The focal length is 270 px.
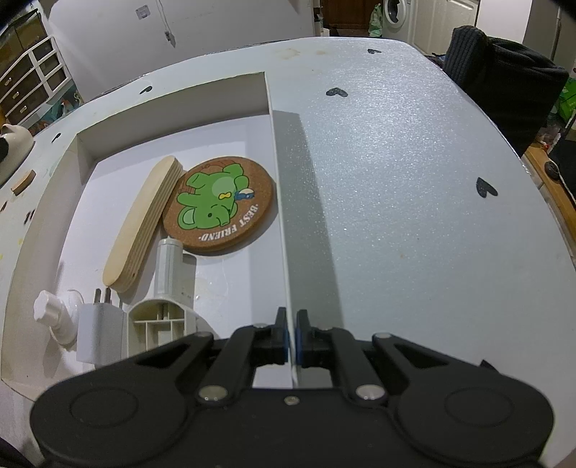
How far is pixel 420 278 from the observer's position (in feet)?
0.569

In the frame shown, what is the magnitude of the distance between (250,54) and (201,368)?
0.502 meters

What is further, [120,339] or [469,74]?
[469,74]

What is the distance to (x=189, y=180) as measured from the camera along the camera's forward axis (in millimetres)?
222

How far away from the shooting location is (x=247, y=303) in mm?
175

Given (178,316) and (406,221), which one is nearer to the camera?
(178,316)

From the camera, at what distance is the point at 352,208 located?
0.673 ft

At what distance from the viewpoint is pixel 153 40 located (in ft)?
2.385

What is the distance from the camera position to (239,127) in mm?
266

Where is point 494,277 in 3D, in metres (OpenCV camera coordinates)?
(0.157, 0.021, 0.166)

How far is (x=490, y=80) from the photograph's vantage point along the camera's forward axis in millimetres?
293

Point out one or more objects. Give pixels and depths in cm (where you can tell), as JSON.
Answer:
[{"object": "pale table", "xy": [413, 179], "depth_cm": 21.5}, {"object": "white plug adapter", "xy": [98, 332], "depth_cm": 14.6}, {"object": "green elephant", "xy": [221, 205], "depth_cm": 20.4}, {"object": "white shallow box", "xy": [86, 151], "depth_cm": 26.6}, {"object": "white knob", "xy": [50, 309]}]

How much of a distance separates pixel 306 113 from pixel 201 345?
0.270 metres

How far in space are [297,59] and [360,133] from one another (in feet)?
0.738

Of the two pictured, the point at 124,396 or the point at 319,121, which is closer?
the point at 124,396

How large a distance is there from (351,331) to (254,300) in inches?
2.64

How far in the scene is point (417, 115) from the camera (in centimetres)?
26.1

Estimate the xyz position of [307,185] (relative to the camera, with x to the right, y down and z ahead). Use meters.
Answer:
(0.012, -0.053, 0.219)
